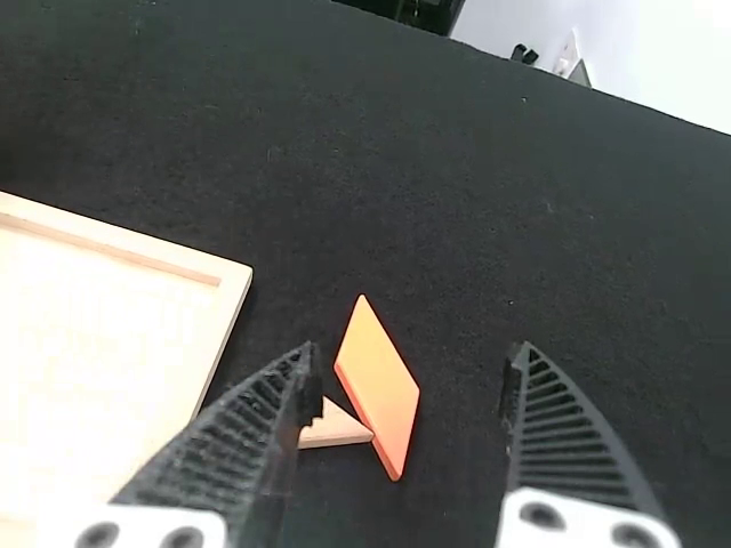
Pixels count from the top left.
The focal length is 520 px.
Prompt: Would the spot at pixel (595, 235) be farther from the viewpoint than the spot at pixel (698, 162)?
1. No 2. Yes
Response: 1

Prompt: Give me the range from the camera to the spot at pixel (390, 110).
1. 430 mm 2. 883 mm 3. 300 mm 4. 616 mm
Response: 3

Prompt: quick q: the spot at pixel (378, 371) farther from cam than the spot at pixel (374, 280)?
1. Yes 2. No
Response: 2

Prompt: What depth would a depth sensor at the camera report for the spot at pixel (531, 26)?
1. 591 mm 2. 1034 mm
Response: 2

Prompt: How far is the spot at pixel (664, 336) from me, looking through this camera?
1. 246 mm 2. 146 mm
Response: 1

